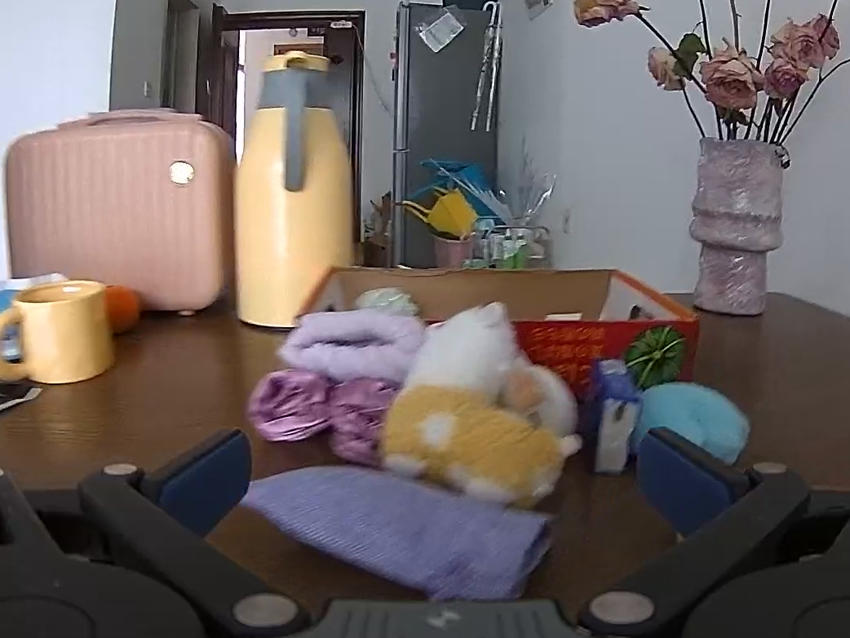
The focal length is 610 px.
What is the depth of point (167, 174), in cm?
65.9
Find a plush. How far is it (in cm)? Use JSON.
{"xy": [448, 434], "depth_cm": 31.6}
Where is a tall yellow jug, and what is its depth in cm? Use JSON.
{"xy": [294, 172], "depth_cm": 62.2}
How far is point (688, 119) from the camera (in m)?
1.296
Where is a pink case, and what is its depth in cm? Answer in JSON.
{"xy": [117, 198], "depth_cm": 65.1}
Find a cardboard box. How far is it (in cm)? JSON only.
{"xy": [561, 342], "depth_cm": 47.1}
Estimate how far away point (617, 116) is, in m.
1.730
